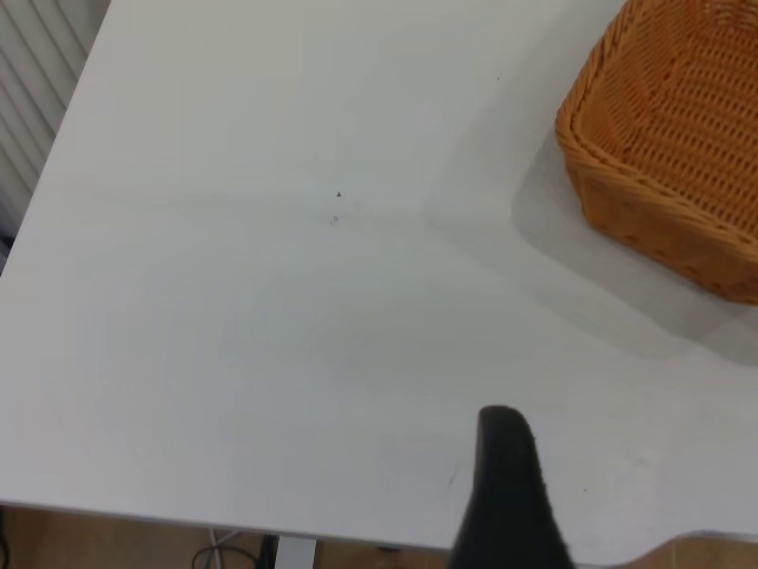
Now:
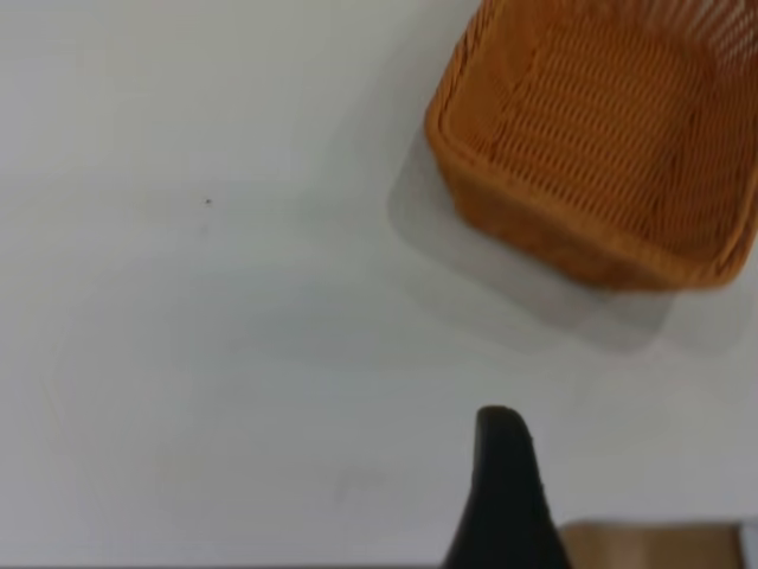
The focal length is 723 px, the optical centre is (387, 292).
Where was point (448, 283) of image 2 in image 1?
[570, 285]
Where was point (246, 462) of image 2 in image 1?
[364, 439]
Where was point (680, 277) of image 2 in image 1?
out of view
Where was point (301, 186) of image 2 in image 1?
[429, 185]
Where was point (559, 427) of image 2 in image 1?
[681, 436]
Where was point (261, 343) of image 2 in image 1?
[383, 329]
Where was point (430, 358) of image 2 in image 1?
[548, 357]
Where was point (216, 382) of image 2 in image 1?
[339, 361]
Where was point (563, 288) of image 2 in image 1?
[692, 298]
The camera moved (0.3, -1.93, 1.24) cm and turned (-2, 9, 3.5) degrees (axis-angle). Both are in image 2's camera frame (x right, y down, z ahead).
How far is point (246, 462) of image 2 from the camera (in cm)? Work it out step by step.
Match in image 1: (364, 439)
Lens distortion: small
Without the rotation = (364, 439) rotated by (2, -9, -3.5) degrees = (258, 420)
Parallax in y = 420 − 462 = -42 px
Pixels from centre = 420 − 292 = 128 px
Depth = (focal length × move down − pixels from centre × move ahead) / parallax = (723 × (-1.93) − 128 × 1.24) / (-42) = (-1395.39 − 158.72) / (-42) = -1554.11 / (-42) = 37.0 cm
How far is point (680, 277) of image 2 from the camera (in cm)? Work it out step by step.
Match in image 1: out of view, so can't triangulate
Depth by eye ≈ 36.5 cm
